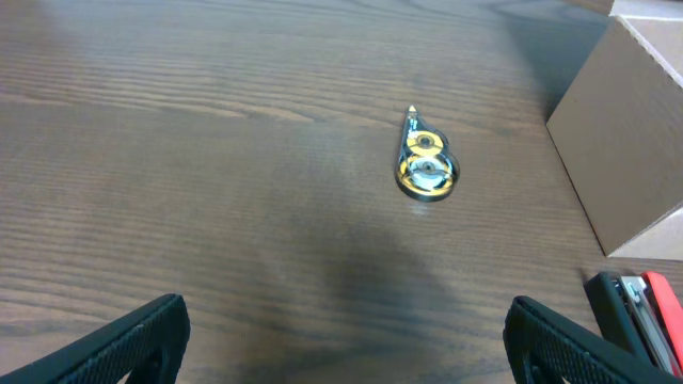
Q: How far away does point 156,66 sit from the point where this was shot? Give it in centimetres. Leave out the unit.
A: 34.5
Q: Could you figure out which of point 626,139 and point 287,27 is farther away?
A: point 287,27
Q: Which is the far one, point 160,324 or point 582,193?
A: point 582,193
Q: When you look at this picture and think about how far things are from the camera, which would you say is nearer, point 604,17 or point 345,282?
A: point 345,282
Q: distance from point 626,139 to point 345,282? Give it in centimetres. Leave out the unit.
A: 19.9
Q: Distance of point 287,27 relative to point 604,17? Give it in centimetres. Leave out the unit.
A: 40.3
